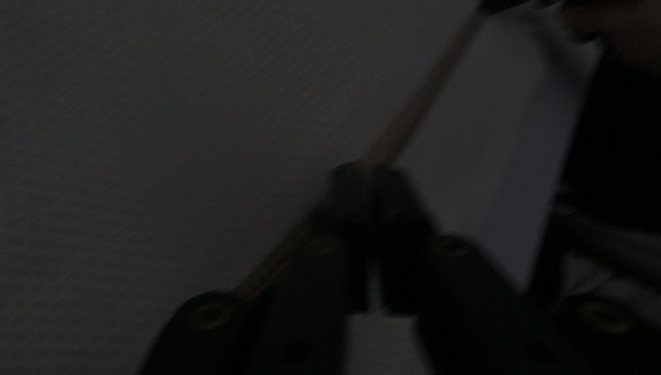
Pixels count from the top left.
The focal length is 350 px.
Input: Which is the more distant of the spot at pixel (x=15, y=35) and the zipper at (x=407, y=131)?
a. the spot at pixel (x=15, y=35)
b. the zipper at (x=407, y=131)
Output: b
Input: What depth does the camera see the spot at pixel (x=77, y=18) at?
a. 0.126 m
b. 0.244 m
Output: a
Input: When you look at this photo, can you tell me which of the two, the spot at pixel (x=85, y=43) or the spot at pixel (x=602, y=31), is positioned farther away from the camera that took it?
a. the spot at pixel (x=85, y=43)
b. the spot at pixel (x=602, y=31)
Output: b
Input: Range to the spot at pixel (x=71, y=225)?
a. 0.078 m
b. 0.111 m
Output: b
